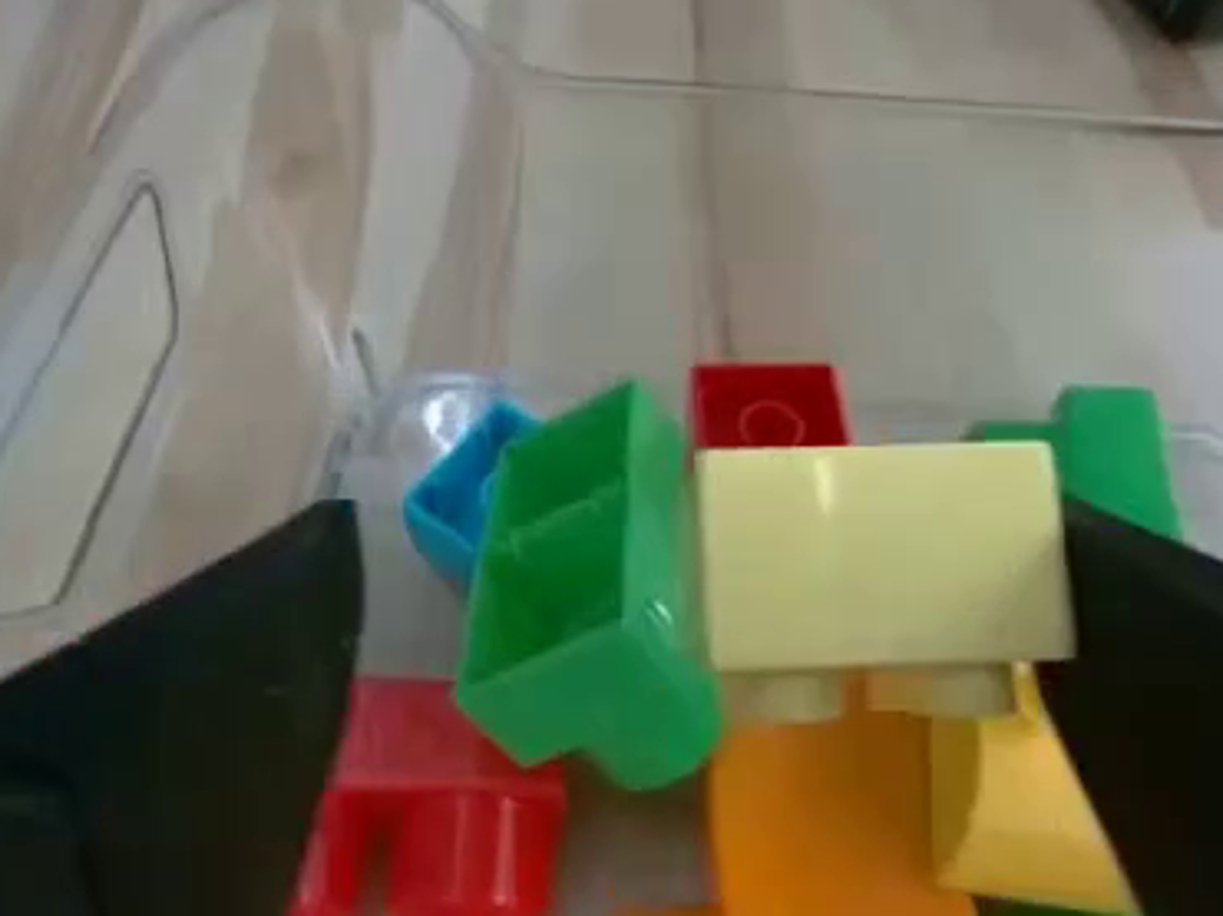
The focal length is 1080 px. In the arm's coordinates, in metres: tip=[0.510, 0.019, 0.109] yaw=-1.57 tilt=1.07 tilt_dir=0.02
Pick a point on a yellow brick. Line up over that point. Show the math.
Yellow brick: pixel (884, 547)
Where the gripper would land: (710, 559)
Offset right in the picture ≈ 0.014 m
Offset up in the picture ≈ -0.008 m
Picture right, in the arm's axes = (cos(yaw), sin(yaw)) = (cos(-1.57), sin(-1.57)) = (0.001, -1.000)
Picture up, in the arm's axes = (-sin(yaw), cos(yaw)) = (1.000, 0.001)
Move = offset right × picture right + offset up × picture up = 0.014 × (0.001, -1.000) + (-0.008) × (1.000, 0.001) = (-0.008, -0.014) m
Target = tip + move = (0.510, 0.019) + (-0.008, -0.014) = (0.502, 0.005) m
Length of the move = √((-0.008)² + (-0.014)²) = 0.016 m
Lined up already (within 0.02 m)? 0.016 < 0.02, so yes
